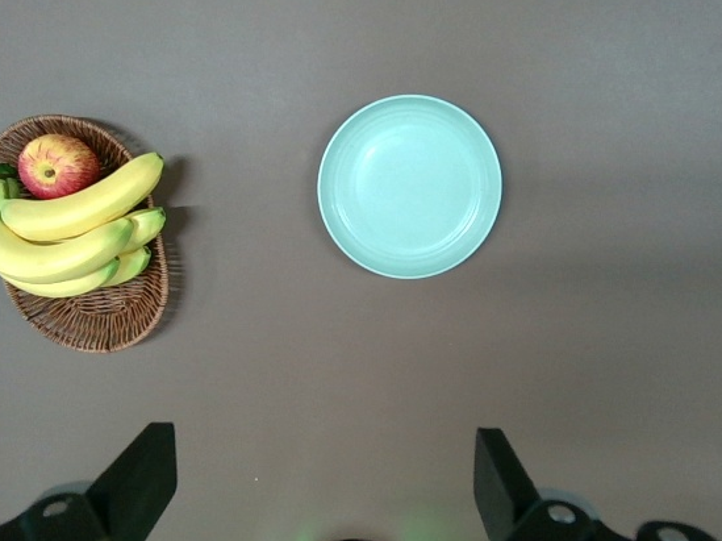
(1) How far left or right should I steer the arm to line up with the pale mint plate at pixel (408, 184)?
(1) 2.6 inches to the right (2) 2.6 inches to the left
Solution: 1
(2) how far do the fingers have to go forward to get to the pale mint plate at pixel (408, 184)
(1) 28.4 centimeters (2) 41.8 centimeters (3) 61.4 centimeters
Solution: 2
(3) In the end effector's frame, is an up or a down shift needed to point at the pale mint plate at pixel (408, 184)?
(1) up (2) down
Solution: 1
